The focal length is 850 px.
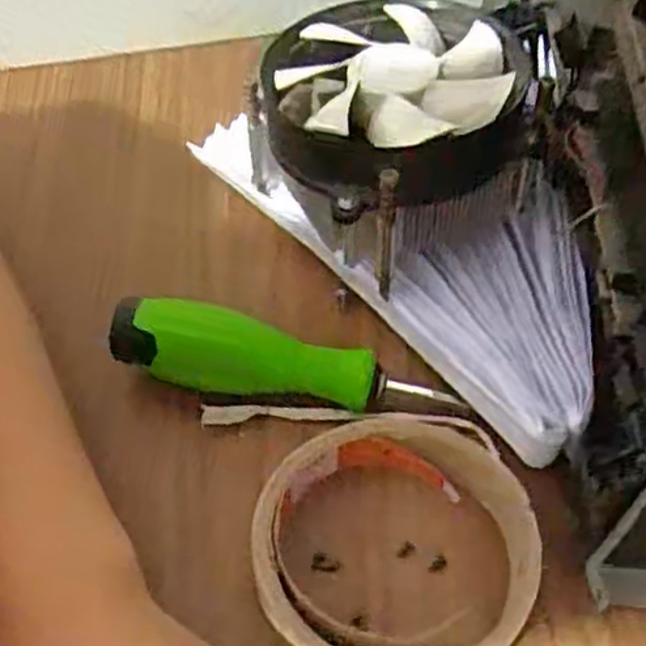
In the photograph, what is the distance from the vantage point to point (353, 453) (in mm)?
293

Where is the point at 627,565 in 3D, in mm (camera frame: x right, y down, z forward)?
(95, 76, 267)

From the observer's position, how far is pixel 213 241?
375 millimetres

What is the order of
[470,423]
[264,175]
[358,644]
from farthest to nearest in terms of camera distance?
[264,175] > [470,423] > [358,644]

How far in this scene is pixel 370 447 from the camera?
29.2cm

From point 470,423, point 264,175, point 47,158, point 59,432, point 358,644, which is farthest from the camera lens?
point 47,158

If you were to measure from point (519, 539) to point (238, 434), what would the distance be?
10.4cm

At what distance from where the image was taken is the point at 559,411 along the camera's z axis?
0.28m

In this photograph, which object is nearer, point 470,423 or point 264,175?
point 470,423

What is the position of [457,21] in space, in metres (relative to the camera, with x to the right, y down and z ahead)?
(0.052, -0.118, 0.342)

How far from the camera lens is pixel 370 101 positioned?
30.2 cm

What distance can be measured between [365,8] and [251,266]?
114 mm

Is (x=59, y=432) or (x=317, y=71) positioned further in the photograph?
(x=317, y=71)

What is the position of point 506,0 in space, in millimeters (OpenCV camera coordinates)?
(84, -149, 407)

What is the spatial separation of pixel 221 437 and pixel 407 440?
67 mm

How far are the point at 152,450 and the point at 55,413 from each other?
37 millimetres

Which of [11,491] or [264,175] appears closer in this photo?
[11,491]

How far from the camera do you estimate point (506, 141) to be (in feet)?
0.98

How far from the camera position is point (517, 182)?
31.6 cm

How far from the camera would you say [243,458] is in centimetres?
29.7

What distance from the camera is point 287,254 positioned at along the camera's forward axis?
36.5cm

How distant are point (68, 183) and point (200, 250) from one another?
0.07 m

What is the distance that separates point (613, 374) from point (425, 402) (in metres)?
0.07
